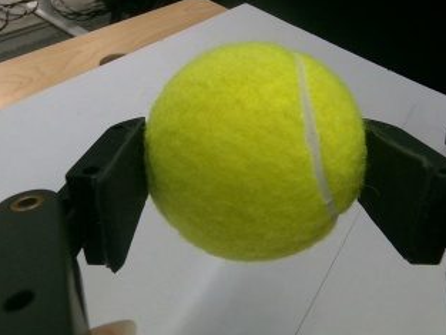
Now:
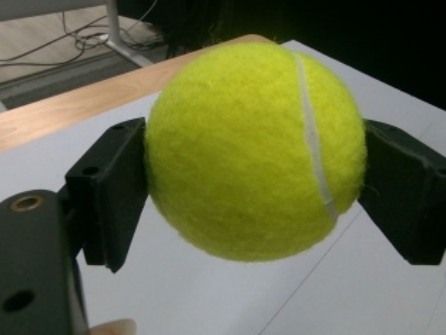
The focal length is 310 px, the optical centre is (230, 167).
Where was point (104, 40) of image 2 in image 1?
[33, 9]
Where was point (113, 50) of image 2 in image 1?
[45, 21]
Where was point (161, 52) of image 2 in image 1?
[103, 21]
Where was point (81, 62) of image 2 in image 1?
[6, 35]
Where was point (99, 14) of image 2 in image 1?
out of view
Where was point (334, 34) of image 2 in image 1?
out of view
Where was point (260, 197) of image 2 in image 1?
moved
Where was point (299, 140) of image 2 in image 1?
moved
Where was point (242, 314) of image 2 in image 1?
out of view
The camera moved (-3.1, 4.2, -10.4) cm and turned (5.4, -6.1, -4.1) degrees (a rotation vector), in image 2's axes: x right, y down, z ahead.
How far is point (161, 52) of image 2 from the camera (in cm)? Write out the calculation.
In image 1: (103, 21)
Lens distortion: small
With the camera's turn undone = (103, 21) rotated by (-5.4, 6.1, 4.1) degrees = (153, 53)
Shift in x = 153 − 161 = -8 px, too small to triangulate
Estimated depth ≈ 205.2 cm
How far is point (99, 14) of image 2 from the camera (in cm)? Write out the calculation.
In image 1: out of view, so can't triangulate
Estimated depth ≈ 237.3 cm
